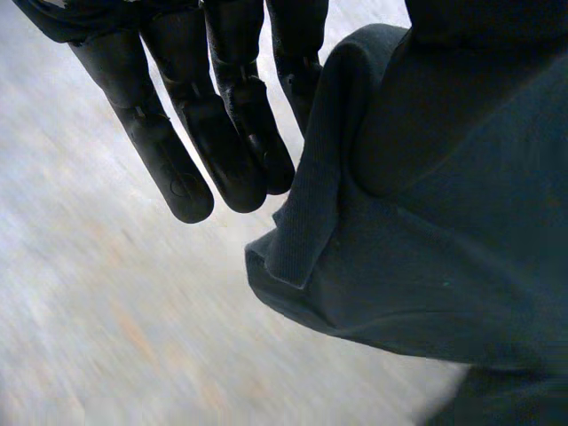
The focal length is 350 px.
the surface at <4, 130> depth (from camera) (centimeters) = 73
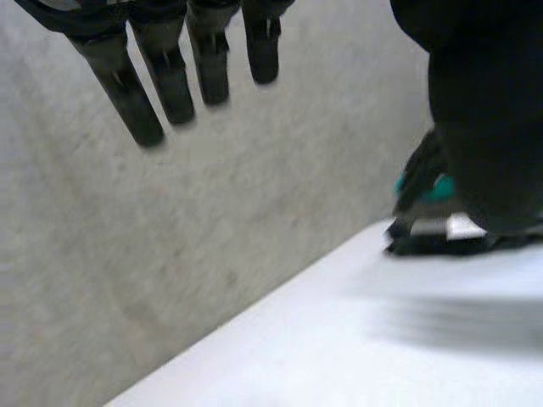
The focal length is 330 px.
the surface at <445, 197> depth (from camera) (centimeters) = 47
